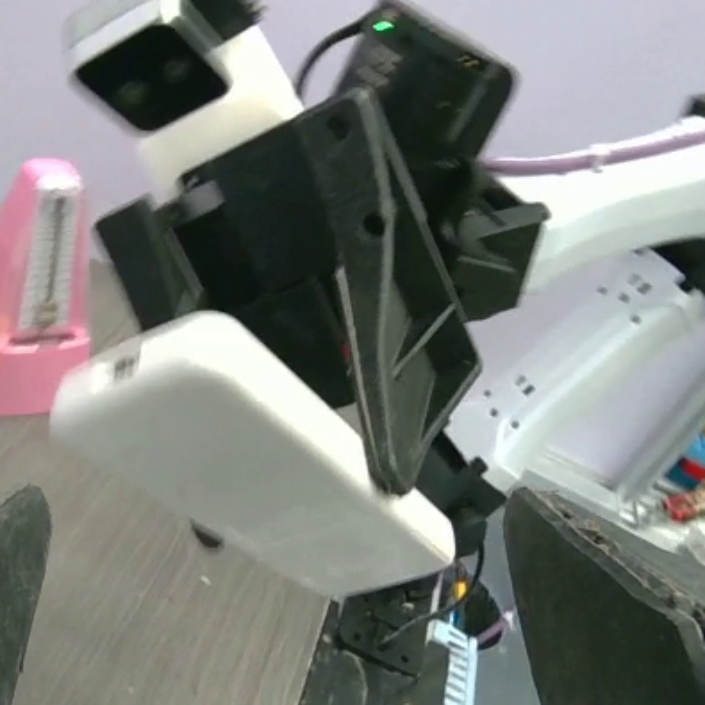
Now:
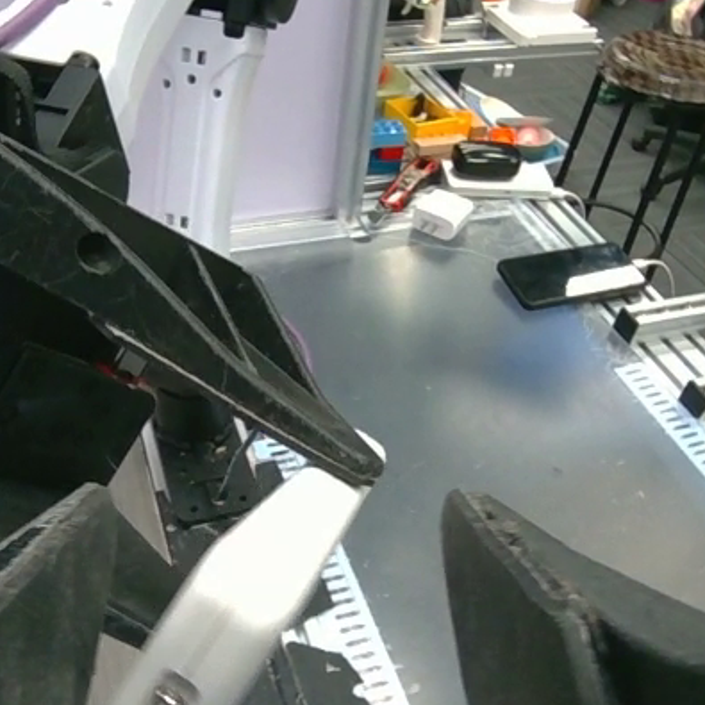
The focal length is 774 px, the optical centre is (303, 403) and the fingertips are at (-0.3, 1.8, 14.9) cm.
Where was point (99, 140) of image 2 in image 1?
[511, 260]
